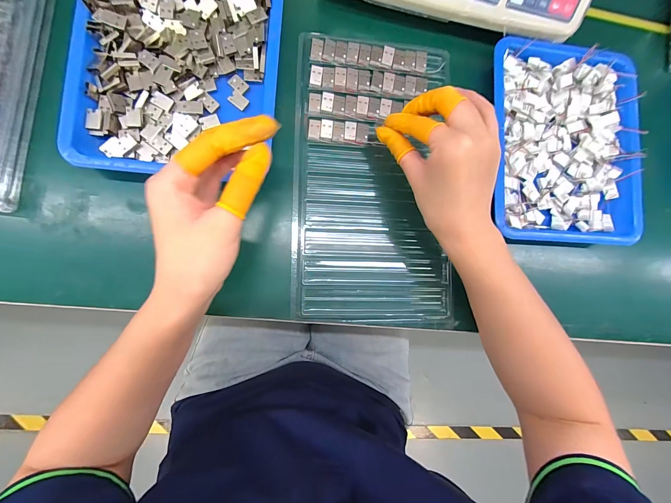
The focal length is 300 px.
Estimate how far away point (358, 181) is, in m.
0.299
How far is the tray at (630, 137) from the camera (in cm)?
32.4
